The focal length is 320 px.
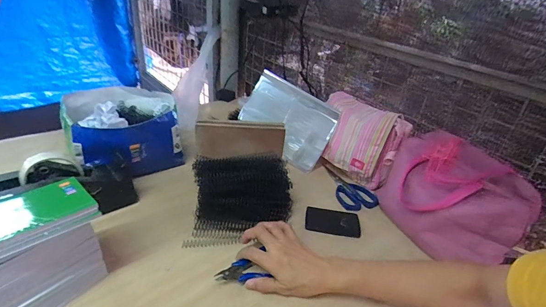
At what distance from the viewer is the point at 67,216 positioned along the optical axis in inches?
15.13

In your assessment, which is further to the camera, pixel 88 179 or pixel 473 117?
pixel 473 117

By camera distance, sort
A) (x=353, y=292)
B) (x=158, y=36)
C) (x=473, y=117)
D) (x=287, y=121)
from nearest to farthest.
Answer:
(x=353, y=292) < (x=473, y=117) < (x=287, y=121) < (x=158, y=36)

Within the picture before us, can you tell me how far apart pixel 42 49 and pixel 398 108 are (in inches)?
70.86

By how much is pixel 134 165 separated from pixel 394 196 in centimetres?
52.5

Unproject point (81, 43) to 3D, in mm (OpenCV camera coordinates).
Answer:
(-1109, -637, 1859)

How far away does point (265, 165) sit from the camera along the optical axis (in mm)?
620

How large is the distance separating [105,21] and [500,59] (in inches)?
77.50

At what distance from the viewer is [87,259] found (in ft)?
1.42

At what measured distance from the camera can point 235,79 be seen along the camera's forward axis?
1.19 m

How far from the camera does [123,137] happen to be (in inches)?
24.38

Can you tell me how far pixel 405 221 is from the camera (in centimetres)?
60.3

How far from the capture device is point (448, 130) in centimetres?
70.5

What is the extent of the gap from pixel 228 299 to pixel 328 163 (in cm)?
44.5

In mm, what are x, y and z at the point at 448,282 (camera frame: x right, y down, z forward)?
(229, 169, 423)

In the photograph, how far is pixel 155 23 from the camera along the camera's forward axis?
189.0 cm

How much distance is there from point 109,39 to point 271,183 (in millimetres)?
1812

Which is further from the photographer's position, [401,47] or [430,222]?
[401,47]

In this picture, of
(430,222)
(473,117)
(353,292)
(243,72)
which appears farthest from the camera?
(243,72)

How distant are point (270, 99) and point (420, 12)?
45.7 cm

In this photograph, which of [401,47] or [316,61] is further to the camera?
[316,61]

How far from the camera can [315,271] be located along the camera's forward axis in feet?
1.53

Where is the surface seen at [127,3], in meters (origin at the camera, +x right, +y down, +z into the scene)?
(-0.835, -0.864, 1.849)
